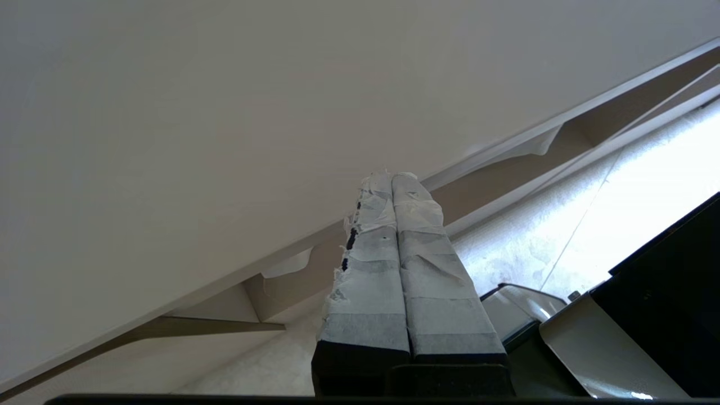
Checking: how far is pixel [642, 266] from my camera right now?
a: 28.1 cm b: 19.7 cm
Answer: a: 28.1 cm
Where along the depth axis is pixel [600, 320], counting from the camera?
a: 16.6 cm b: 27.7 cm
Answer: b: 27.7 cm
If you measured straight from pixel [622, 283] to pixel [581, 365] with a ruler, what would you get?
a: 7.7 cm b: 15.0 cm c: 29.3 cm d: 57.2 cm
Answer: a: 7.7 cm
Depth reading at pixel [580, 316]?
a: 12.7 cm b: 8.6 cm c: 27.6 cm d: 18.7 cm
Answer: c: 27.6 cm
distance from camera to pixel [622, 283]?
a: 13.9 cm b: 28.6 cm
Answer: b: 28.6 cm
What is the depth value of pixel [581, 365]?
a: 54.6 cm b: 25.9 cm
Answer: b: 25.9 cm
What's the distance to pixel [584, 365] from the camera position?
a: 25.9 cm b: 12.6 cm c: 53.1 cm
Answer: a: 25.9 cm
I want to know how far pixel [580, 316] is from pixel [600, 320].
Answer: 1.6 cm
